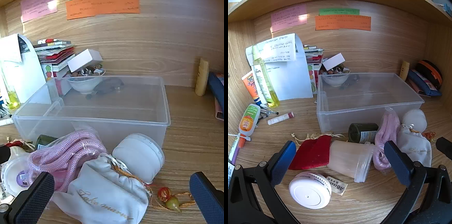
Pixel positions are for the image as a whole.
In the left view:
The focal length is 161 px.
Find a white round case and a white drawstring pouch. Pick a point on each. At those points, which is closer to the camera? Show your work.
White round case: pixel (139, 156), depth ≈ 19.0 cm
White drawstring pouch: pixel (105, 207), depth ≈ 15.6 cm
Depths: 15.6 < 19.0
Closer: white drawstring pouch
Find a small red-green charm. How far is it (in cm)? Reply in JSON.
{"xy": [171, 201], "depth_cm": 17.8}
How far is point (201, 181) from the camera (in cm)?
8.7
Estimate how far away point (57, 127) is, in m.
0.23
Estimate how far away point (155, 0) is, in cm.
30.0
